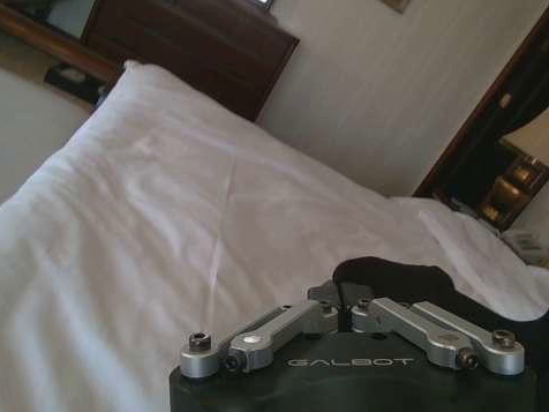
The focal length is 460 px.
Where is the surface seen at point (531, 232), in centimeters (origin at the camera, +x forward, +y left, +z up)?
(224.5, -132.8, -13.9)

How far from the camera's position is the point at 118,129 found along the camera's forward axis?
3.236 feet

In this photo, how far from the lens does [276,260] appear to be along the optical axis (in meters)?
0.835

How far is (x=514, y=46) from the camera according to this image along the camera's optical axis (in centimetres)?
330.4

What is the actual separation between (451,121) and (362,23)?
3.554 feet

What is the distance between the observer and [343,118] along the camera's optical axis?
11.482 feet

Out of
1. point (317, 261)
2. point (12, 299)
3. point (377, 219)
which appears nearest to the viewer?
point (12, 299)

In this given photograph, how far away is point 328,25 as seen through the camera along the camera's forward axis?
319.3 cm

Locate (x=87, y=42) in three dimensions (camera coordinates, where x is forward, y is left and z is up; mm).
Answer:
(2754, 1112, 978)

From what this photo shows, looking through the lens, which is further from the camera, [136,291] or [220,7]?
[220,7]

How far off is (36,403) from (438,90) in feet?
11.589

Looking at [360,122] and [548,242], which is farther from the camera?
[360,122]

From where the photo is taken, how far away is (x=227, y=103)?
9.679 ft

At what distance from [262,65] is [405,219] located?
1.669 m

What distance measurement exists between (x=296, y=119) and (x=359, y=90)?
52.6 cm

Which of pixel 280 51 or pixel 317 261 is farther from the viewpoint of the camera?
pixel 280 51

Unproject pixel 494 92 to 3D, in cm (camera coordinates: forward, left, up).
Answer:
(331.3, -168.3, 86.6)

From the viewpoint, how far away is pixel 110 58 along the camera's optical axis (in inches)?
109.53

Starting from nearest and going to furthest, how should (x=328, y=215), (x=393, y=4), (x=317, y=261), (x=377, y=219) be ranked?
(x=317, y=261), (x=328, y=215), (x=377, y=219), (x=393, y=4)

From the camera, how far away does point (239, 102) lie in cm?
294.4

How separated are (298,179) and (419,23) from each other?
2.516 metres

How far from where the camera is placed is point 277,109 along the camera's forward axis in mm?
3445

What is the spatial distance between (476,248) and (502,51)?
2429 mm
